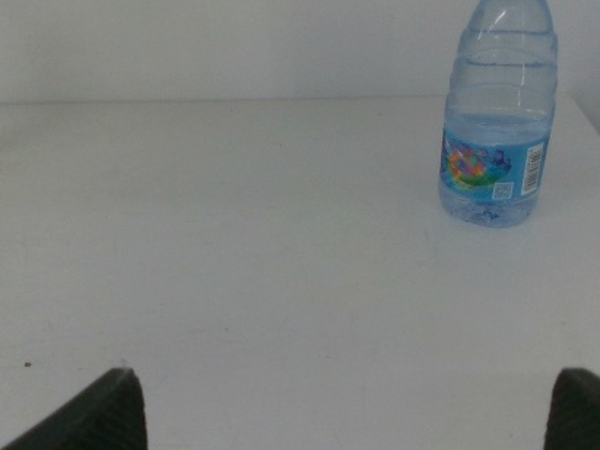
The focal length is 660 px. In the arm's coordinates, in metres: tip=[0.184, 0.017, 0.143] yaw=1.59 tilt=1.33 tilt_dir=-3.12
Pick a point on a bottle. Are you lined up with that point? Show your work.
Bottle: at (504, 76)
Spot straight below the gripper: below the picture
Gap right in the picture ~ 0.104 m
Gap up in the picture ~ 0.291 m
Picture right, in the arm's axes = (cos(yaw), sin(yaw)) = (cos(1.59), sin(1.59)) = (-0.019, 1.000)
Picture up, in the arm's axes = (-sin(yaw), cos(yaw)) = (-1.000, -0.019)
Move = gap right * picture right + gap up * picture up = 0.104 * (-0.019, 1.000) + 0.291 * (-1.000, -0.019) = (-0.293, 0.098) m
New position = tip + move = (0.184, 0.017) + (-0.293, 0.098) = (-0.109, 0.115) m
Length of the move = sqrt((-0.293)**2 + 0.098**2) = 0.309 m
Lined up (within 0.02 m)? 0.309 >= 0.02, so no
